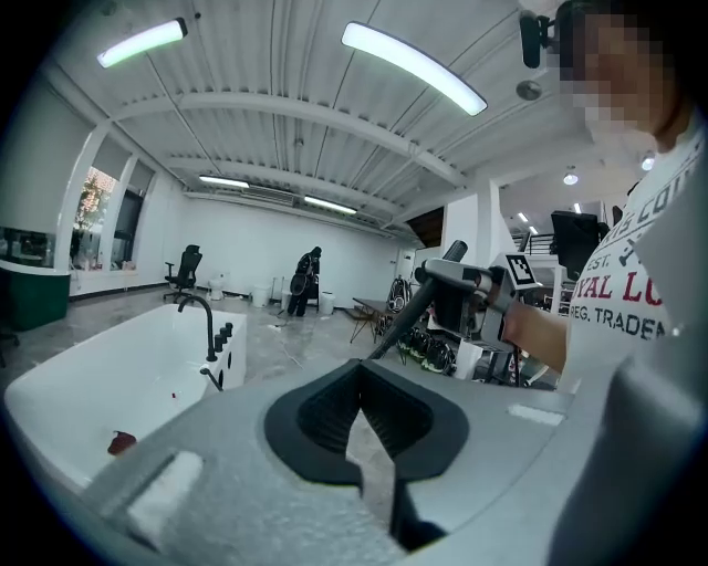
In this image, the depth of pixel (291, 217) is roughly 427 cm.
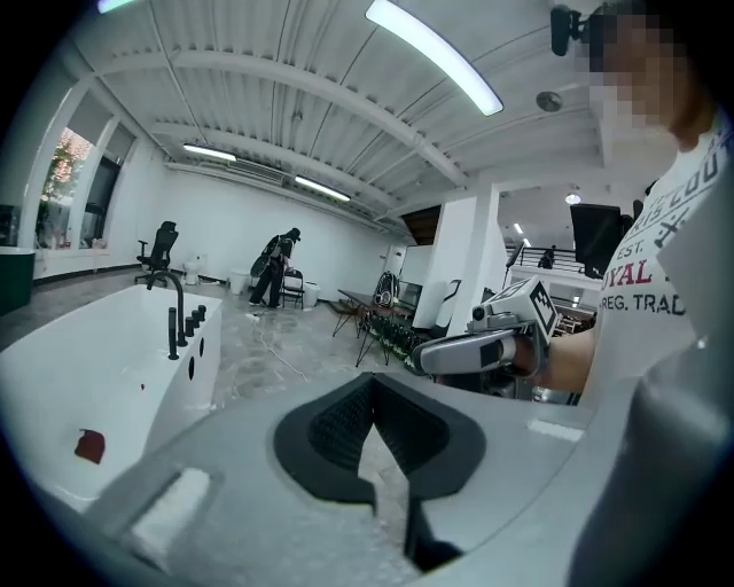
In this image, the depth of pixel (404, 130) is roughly 154 cm.
